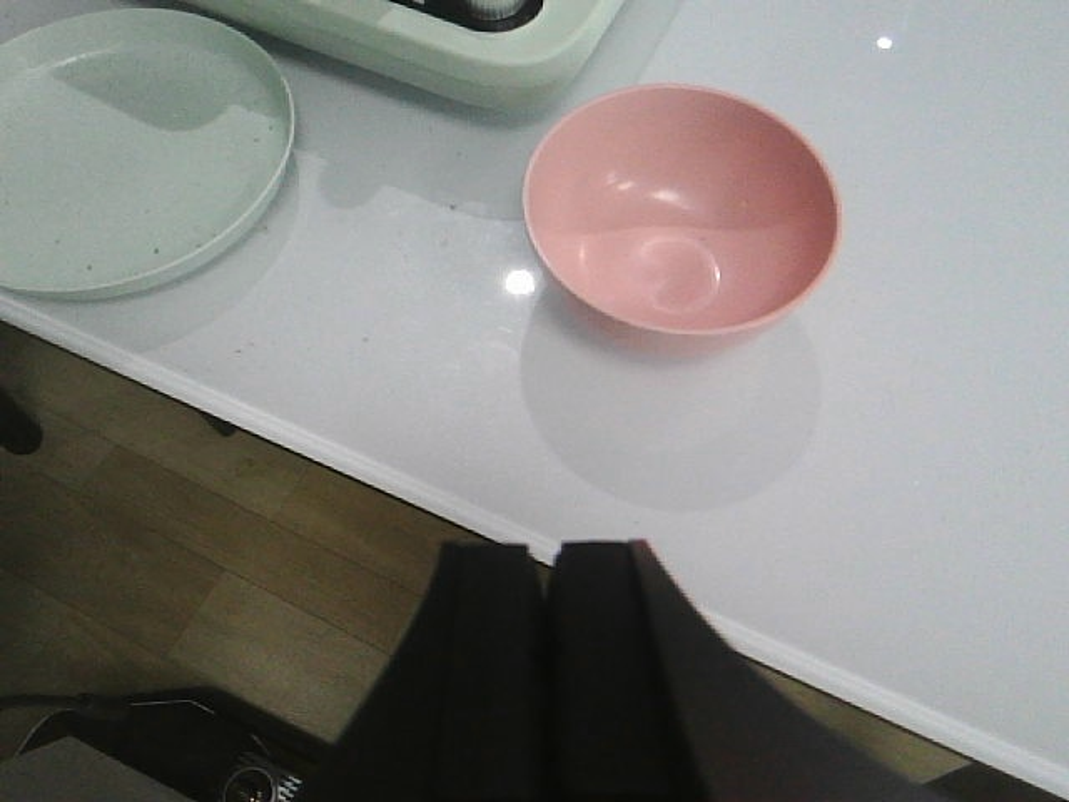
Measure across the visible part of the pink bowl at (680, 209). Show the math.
Real span ≈ 13.3 cm
Opposite edges: (525, 209), (837, 209)
Span in pixels = 837 - 525 = 312 px
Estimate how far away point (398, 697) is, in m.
0.079
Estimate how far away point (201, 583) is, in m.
1.103
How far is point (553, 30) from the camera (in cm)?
39.5
